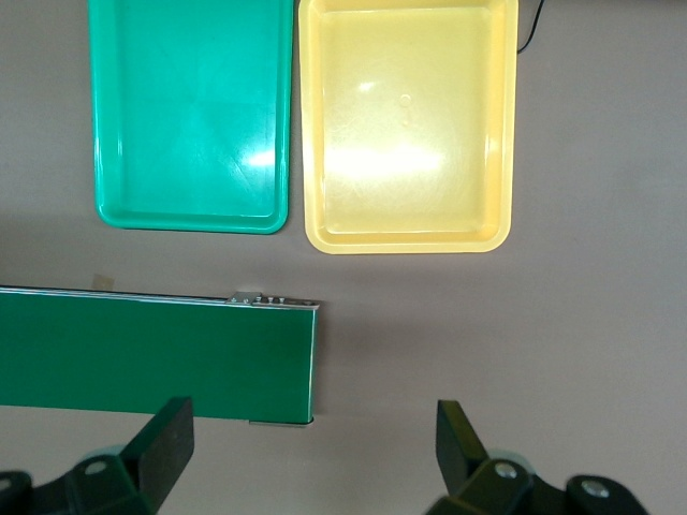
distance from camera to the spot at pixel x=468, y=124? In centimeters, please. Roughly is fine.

54

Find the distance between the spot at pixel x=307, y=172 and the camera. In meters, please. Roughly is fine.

0.53

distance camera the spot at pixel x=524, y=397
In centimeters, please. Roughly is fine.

59

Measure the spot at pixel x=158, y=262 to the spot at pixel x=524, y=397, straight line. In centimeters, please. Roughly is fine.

55

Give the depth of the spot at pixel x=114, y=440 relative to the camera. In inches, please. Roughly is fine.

24

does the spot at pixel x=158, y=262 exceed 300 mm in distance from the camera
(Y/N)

Y.

